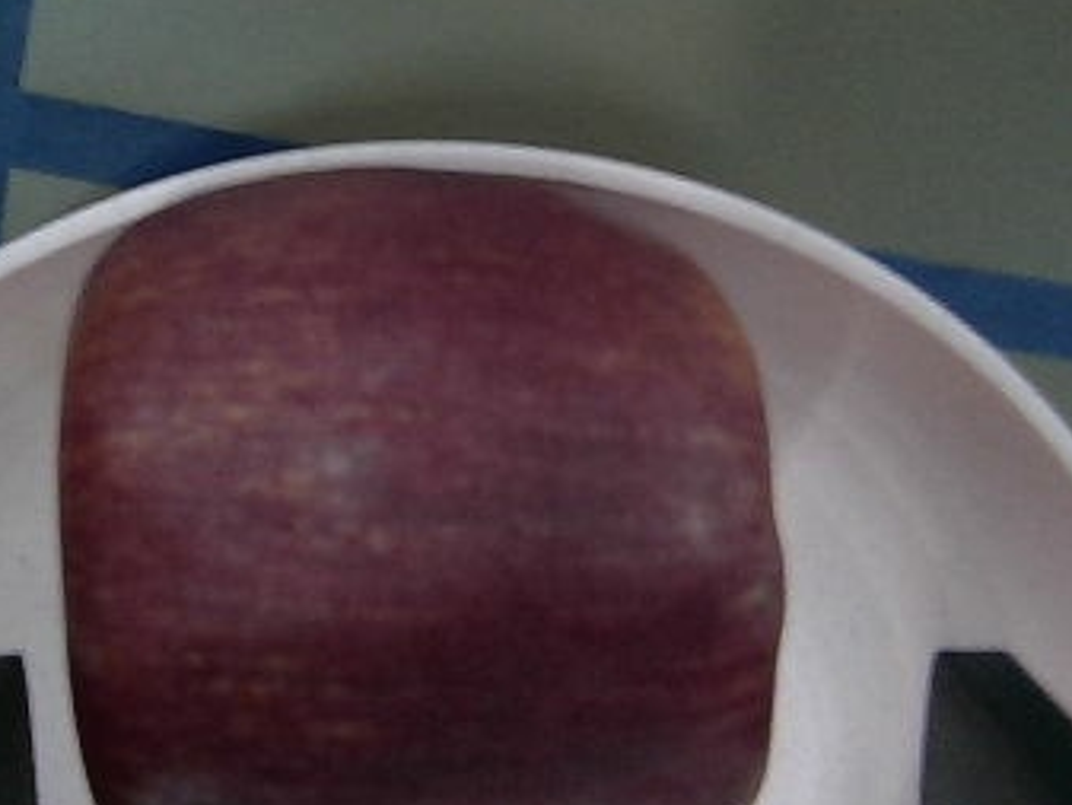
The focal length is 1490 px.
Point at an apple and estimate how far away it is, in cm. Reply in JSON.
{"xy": [421, 539], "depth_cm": 11.8}
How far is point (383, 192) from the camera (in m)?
0.140
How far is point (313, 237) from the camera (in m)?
0.133
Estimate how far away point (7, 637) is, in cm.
19.8
